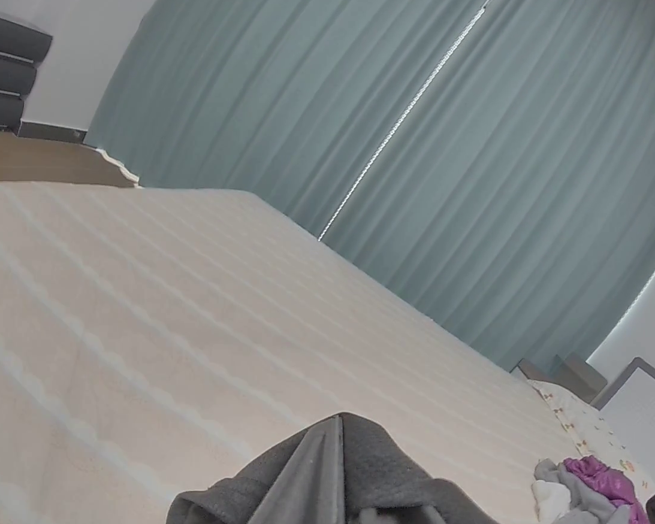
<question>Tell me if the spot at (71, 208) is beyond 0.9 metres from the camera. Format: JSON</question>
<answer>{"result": false}</answer>
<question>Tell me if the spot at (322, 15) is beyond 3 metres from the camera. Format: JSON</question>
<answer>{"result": false}</answer>
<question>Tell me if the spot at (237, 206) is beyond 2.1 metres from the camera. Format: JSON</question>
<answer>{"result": false}</answer>
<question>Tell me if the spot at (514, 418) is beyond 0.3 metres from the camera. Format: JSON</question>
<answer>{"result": true}</answer>
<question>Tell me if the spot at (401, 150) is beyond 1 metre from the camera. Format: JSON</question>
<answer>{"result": true}</answer>
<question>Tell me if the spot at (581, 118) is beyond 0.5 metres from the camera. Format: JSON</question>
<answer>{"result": true}</answer>
